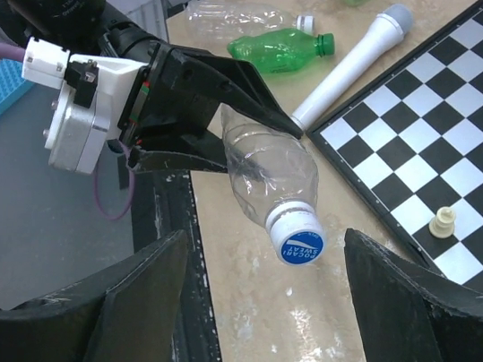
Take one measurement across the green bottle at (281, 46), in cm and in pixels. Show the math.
True size ≈ 6.0 cm
Edges: (279, 30), (284, 72)
Size in the image = √((284 − 279)² + (72 − 30)²) = 42 px
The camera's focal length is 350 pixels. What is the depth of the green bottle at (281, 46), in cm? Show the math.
Depth = focal length × true size ÷ size in the image = 350 × 6.0 ÷ 42 = 50.0 cm
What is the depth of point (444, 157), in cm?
41.3
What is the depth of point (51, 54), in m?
0.181
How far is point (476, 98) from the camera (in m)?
0.423
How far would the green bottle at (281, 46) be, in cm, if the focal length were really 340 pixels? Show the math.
Depth = focal length × true size ÷ size in the image = 340 × 6.0 ÷ 42 = 48.6 cm
